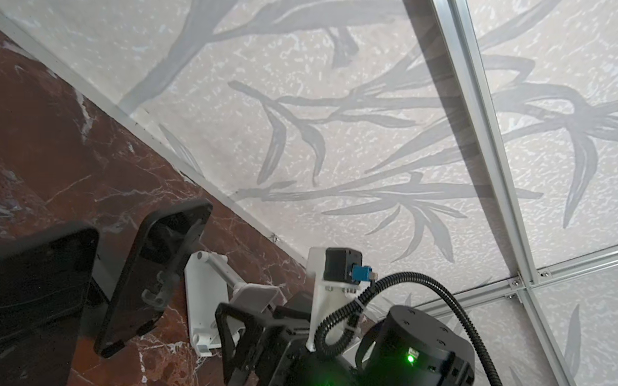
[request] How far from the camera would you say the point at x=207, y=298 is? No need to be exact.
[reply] 17 inches.
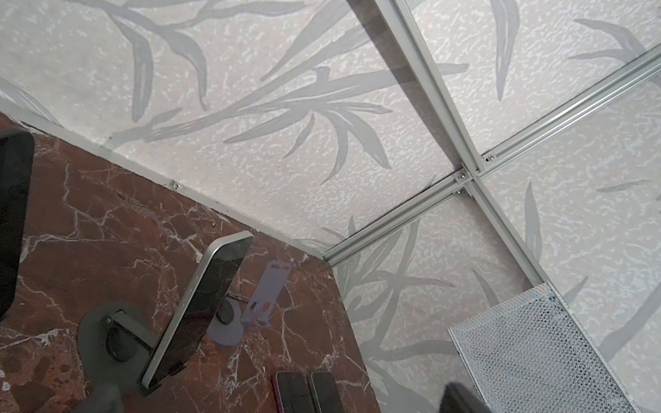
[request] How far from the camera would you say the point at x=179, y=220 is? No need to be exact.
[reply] 21 inches.
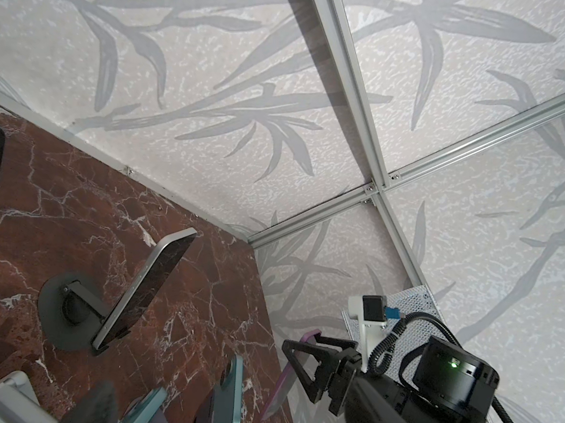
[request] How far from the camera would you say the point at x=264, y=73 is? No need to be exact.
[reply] 20 inches.
